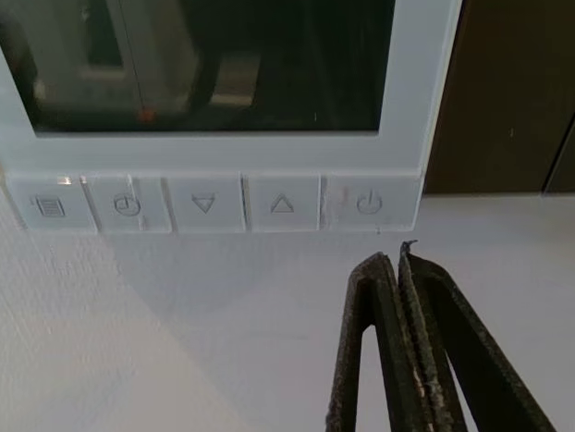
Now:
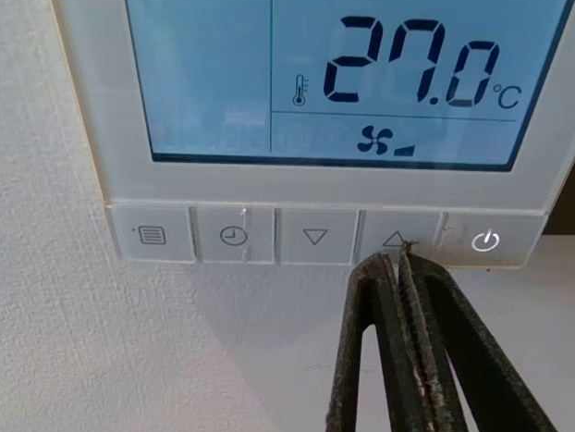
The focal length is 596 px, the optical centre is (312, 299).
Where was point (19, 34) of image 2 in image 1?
out of view
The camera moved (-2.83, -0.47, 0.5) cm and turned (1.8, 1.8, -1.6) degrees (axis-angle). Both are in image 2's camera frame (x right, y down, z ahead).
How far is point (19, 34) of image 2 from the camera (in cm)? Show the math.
In image 1: out of view, so can't triangulate
Depth: about 11.3 cm
